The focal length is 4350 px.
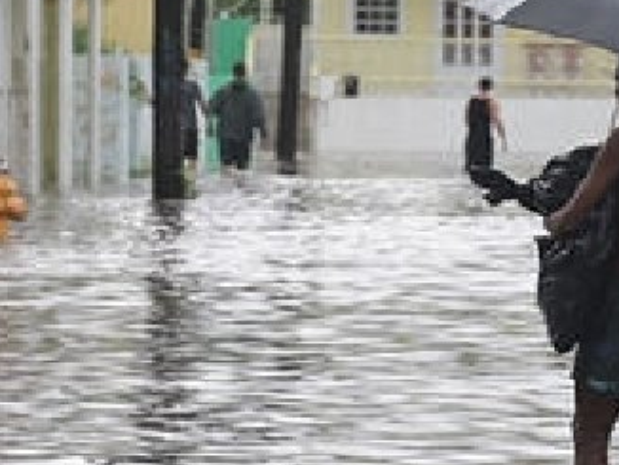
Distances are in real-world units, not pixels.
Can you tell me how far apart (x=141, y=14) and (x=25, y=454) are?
6129 cm

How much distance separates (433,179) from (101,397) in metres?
43.0

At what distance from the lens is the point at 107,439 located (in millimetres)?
16098

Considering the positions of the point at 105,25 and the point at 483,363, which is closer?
the point at 483,363

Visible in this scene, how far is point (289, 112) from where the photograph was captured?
73682 mm

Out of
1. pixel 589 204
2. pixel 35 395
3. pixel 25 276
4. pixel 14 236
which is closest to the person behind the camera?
pixel 589 204

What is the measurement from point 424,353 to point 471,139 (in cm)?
4200

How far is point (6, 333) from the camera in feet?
73.7

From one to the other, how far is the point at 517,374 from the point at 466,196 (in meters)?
32.1

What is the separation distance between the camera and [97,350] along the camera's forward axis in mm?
21191

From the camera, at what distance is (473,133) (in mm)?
62929

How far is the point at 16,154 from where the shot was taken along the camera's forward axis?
168ft

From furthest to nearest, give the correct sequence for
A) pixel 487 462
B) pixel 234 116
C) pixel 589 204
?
pixel 234 116
pixel 487 462
pixel 589 204

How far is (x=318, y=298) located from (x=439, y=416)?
29.5ft

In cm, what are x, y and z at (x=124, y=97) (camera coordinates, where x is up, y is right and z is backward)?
(181, -248, -5837)

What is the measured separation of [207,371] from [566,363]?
5.83 ft

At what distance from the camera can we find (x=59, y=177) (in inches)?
2068

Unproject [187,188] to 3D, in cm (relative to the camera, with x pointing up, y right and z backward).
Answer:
(48, -135, -4784)

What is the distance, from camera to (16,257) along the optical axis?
31.8m

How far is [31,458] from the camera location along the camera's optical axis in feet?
50.3

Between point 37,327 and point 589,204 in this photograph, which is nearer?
point 589,204

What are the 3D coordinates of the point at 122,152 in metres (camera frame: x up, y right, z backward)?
(1.06, -2.48, -57.85)

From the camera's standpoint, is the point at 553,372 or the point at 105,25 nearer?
the point at 553,372
